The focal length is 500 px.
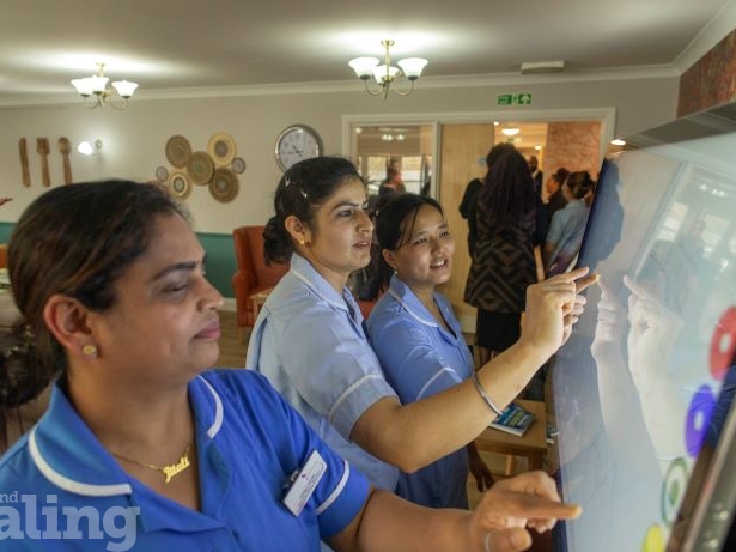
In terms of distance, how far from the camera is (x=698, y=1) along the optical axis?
2.57 meters

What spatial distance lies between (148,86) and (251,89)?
3.66 ft

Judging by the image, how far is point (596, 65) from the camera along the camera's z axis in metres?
4.05

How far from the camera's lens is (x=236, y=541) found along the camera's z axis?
0.72 m

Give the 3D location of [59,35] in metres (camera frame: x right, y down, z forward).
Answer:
(-2.02, -1.58, 3.32)

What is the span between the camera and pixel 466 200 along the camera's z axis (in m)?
4.14

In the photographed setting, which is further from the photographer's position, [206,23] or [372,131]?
[372,131]

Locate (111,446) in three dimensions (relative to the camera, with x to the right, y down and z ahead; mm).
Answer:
(-362, 240, 717)

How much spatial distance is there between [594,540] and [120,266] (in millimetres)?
677

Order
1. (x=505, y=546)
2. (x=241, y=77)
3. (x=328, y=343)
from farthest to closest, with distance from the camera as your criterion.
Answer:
(x=241, y=77) → (x=328, y=343) → (x=505, y=546)

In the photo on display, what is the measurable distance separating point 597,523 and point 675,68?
178 inches

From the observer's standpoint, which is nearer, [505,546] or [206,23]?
[505,546]

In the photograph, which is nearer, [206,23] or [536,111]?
[206,23]

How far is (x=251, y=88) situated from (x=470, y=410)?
5.13 m

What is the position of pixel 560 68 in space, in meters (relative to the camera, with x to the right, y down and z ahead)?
(1.55, -1.67, 4.06)

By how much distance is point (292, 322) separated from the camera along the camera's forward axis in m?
1.02

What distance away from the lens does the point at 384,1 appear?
8.58 feet

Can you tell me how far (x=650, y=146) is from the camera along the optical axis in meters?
0.77

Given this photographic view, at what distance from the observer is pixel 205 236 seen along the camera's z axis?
5.83 meters

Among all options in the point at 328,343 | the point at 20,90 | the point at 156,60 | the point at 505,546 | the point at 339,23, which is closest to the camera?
the point at 505,546

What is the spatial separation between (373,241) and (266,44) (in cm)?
266

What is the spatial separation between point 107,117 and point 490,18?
4.90 meters

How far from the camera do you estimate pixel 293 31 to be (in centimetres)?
318
